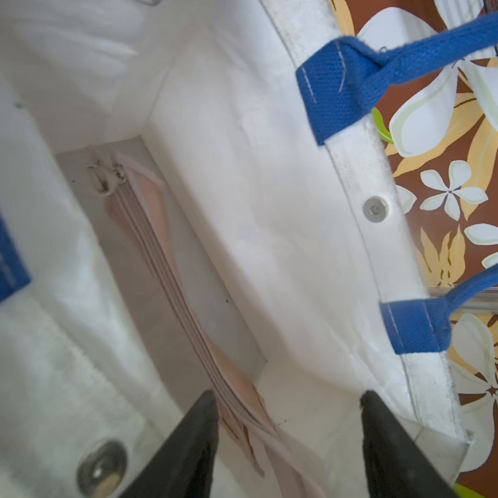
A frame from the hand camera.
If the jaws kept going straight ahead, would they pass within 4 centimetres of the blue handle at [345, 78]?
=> No
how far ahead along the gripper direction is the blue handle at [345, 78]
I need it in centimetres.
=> 9.7 centimetres
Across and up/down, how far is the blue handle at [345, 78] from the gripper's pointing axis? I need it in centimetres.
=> 2.6 centimetres to the right; 9.6 centimetres up
